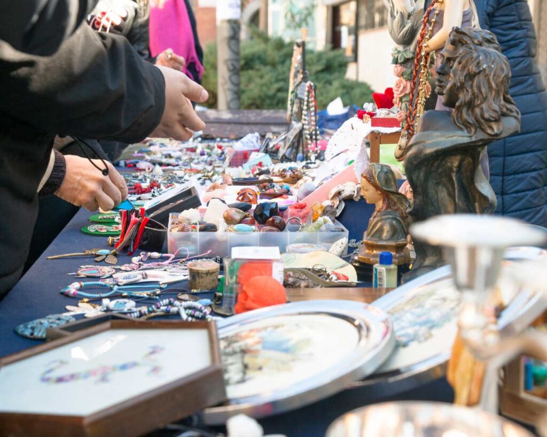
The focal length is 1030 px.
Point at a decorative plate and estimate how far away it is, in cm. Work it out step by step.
Pixel: (297, 354)
Endpoints: (203, 413), (390, 323)
Span in pixels = √((390 − 203)² + (413 − 323)²) = 208 px
Real span ≈ 22.9 cm
Distance from the camera = focal length × real span ÷ span in pixels = 1030 × 22.9 ÷ 208 = 113.4 cm
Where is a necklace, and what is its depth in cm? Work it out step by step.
Pixel: (175, 308)
Endpoints: (129, 313), (219, 317)
Span in pixels = √((219 − 129)² + (317 − 313)²) = 90 px
Real span ≈ 12.5 cm
Distance from the camera = focal length × real span ÷ span in pixels = 1030 × 12.5 ÷ 90 = 143.1 cm
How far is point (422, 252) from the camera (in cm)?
151.3
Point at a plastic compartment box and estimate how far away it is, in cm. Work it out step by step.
Pixel: (246, 239)
Endpoints: (167, 244), (348, 234)
Span in pixels = √((348 − 167)² + (244 − 234)²) = 181 px
Real span ≈ 30.9 cm
Distance from the camera = focal length × real span ÷ span in pixels = 1030 × 30.9 ÷ 181 = 175.8 cm
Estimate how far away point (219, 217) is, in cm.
184.7
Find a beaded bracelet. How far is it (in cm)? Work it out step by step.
Pixel: (113, 289)
Endpoints: (61, 291), (164, 287)
Span in pixels = √((164 − 61)² + (291 − 287)²) = 103 px
Real span ≈ 15.4 cm
Distance from the camera = focal length × real span ÷ span in pixels = 1030 × 15.4 ÷ 103 = 154.0 cm
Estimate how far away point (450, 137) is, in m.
1.427
